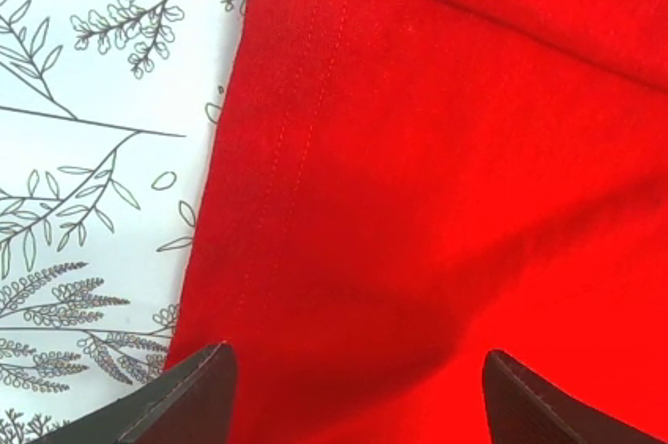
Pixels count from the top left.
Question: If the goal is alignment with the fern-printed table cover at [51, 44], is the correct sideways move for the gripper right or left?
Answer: left

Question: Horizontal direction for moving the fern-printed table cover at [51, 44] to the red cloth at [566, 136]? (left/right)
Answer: right

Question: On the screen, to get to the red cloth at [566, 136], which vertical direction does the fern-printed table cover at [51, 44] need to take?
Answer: down

